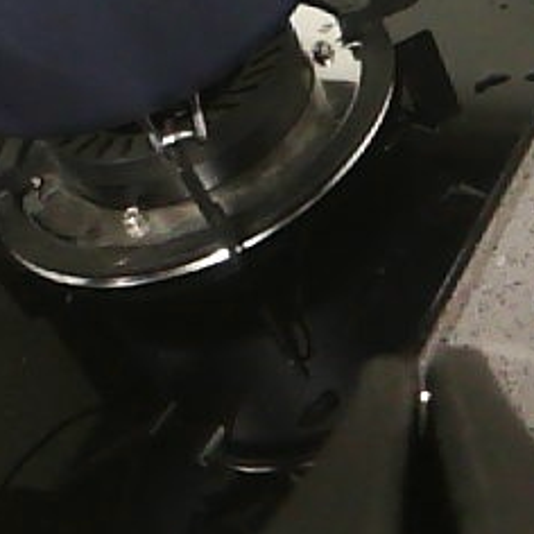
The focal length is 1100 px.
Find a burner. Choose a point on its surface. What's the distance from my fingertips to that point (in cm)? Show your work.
Where the fingertips would meet: pixel (436, 435), depth: about 11.7 cm
Burner: pixel (152, 202), depth: about 42.1 cm
Forward = object depth - fingertip depth = 42.1 - 11.7 = 30.4 cm
Right of the fingertips: about -10.6 cm
Down from the fingertips: about -0.6 cm
Distance = sqrt(forward^2 + right^2 + down^2) = sqrt(30.4^2 + (-10.6)^2 + (-0.6)^2) = 32.2 cm
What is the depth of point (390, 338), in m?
0.356
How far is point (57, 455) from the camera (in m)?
0.361
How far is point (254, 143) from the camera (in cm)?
42.3
